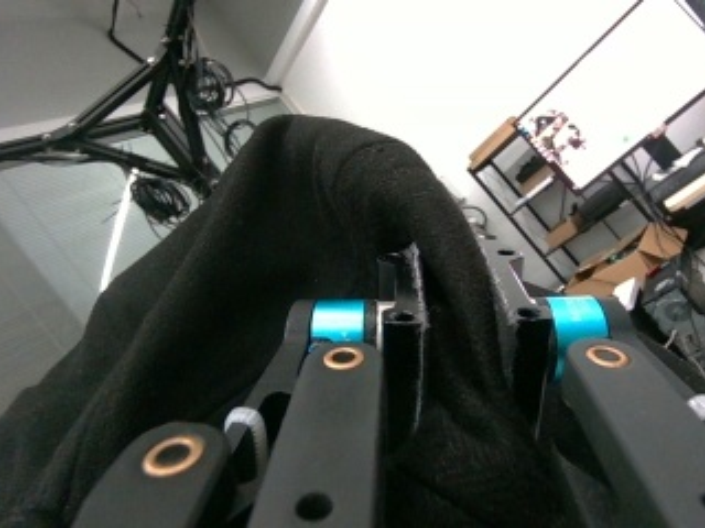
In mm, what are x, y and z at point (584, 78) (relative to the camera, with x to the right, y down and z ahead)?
(780, -626, 1537)

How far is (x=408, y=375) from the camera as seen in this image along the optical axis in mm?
85

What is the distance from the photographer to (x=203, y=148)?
1.676 metres

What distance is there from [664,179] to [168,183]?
163.5 cm

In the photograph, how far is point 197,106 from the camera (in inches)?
62.72

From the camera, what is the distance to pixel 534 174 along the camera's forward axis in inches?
121.84

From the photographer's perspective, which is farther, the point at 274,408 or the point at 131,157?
the point at 131,157

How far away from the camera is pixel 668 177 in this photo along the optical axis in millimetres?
1410

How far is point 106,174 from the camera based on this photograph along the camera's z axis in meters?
3.168

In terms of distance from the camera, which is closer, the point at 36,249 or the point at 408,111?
the point at 36,249

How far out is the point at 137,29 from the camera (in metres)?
3.767

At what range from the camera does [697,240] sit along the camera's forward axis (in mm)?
2439

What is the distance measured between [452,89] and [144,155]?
2.256 meters

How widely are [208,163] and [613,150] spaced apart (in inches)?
54.73

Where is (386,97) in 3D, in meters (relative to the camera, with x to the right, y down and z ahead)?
(0.266, -1.264, 3.629)

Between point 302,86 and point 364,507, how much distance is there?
430.7 centimetres

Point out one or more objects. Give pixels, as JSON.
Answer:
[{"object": "black fabric", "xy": [261, 273]}]

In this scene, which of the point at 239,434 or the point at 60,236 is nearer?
the point at 239,434
